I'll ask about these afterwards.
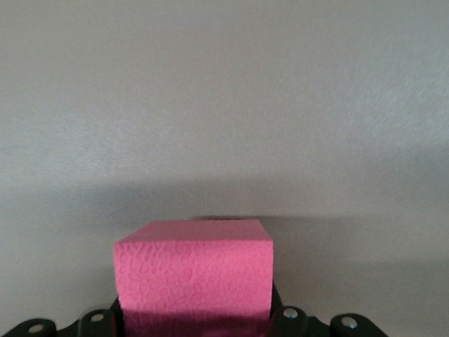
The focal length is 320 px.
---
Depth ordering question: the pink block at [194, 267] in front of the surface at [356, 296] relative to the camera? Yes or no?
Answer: Yes
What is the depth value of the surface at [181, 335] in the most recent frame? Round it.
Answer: 12 centimetres
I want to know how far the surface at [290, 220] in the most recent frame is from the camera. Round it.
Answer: 18 centimetres
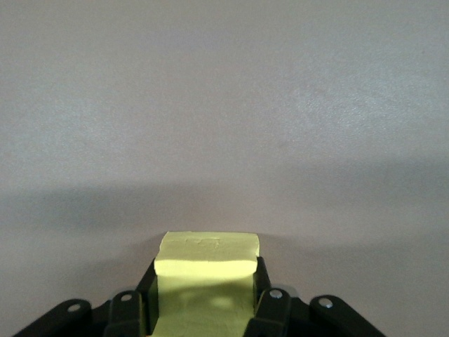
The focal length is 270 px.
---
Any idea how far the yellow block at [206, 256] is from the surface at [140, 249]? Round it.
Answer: 7 centimetres
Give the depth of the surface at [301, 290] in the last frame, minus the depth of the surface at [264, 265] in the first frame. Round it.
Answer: 7 centimetres
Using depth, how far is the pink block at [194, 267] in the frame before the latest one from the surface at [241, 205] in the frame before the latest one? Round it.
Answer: 8 centimetres
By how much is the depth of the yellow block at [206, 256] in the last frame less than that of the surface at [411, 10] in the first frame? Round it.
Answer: 3 centimetres
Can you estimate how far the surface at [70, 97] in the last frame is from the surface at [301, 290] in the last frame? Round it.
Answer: 21 centimetres
